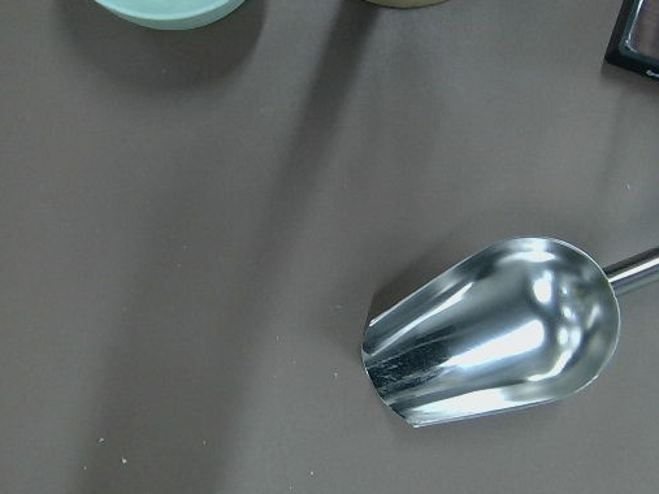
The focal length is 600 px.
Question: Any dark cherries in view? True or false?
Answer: false

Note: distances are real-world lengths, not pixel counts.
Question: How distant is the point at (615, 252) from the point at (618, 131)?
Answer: about 0.079 m

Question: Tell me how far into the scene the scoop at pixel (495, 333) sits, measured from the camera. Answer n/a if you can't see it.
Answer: about 0.364 m

